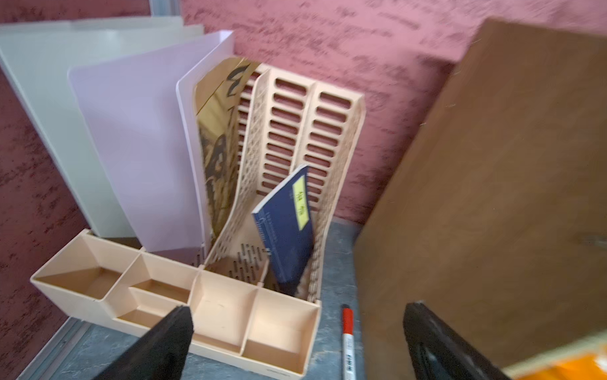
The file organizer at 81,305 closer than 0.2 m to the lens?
no
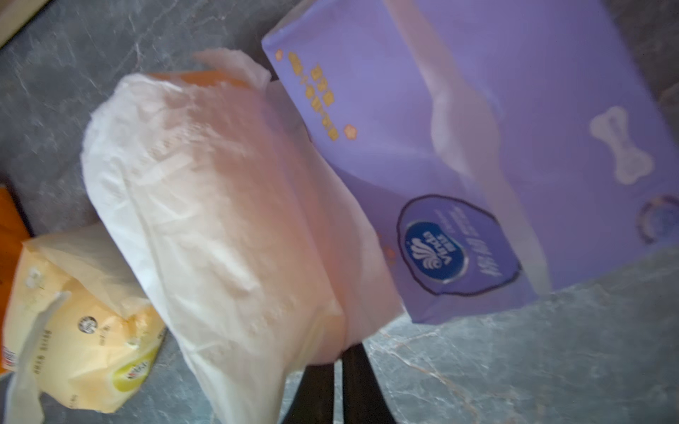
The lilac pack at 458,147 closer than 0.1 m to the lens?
yes
